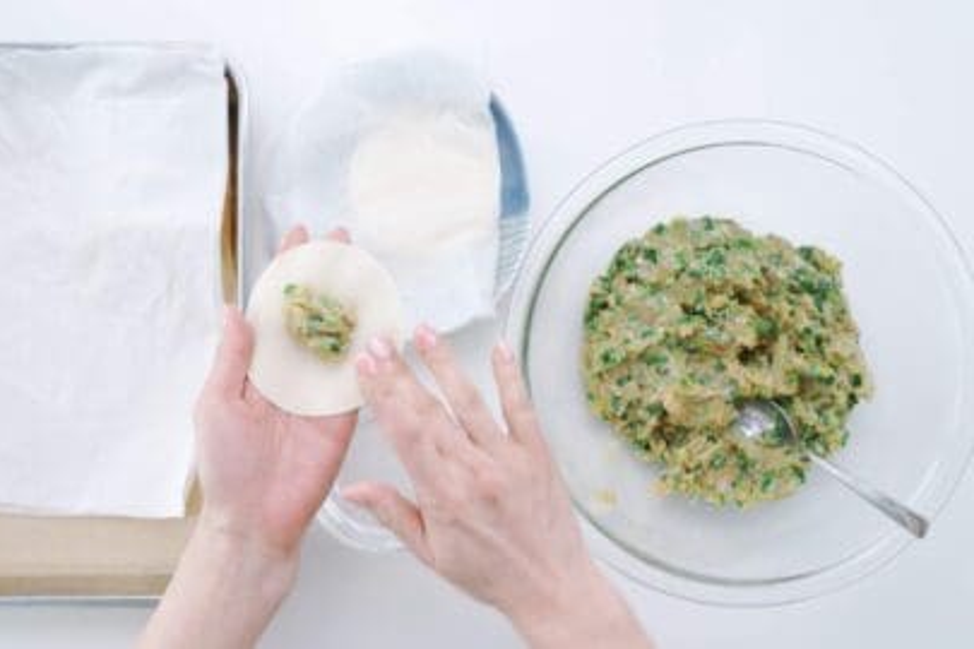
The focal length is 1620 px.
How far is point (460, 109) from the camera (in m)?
0.92
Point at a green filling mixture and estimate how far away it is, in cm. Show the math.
Position in the image: (722, 354)
Edge pixels: (614, 260), (830, 453)
Size in the image = √((830 - 614)² + (453 - 260)²) = 290 px
Real size ≈ 15.4 cm
Depth = focal length · real size / size in the image = 1620 · 15.4 / 290 = 86.0 cm
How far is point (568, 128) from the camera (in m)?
0.95
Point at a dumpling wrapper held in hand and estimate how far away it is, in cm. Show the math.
Position in the image: (299, 361)
Edge pixels: (284, 409), (354, 246)
Size in the image = √((354 - 284)² + (409 - 246)²) = 177 px
Real size ≈ 9.6 cm
Depth = focal length · real size / size in the image = 1620 · 9.6 / 177 = 87.9 cm
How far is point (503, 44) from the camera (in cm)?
95.3
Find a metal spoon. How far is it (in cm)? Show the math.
Position in the image: (785, 426)
Edge pixels: (741, 405), (924, 532)
Size in the image = √((924 - 741)² + (532 - 405)²) = 223 px
Real size ≈ 11.9 cm
Depth = focal length · real size / size in the image = 1620 · 11.9 / 223 = 86.4 cm
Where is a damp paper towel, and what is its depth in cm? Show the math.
Position in the image: (66, 280)
Edge pixels: (37, 510), (99, 49)
Size in the image = √((99 - 37)² + (510 - 49)²) = 465 px
Real size ≈ 26.5 cm
Depth = focal length · real size / size in the image = 1620 · 26.5 / 465 = 92.3 cm
